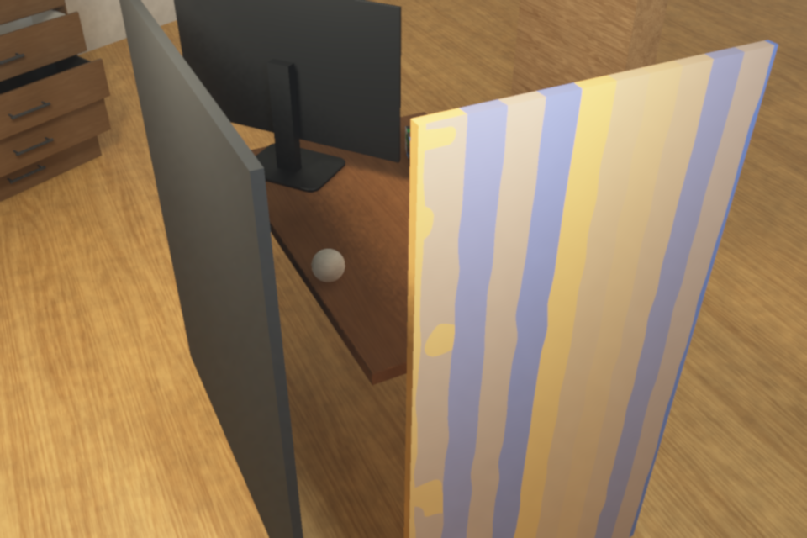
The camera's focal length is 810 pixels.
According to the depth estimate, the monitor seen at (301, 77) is 1.84 metres from the camera.
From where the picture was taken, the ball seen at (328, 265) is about 1.60 metres away.
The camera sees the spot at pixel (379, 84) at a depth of 1.76 metres.
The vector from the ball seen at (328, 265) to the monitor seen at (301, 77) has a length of 0.50 metres.
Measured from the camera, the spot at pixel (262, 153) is 2.04 metres away.
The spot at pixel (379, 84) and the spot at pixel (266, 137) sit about 1.79 metres from each other.
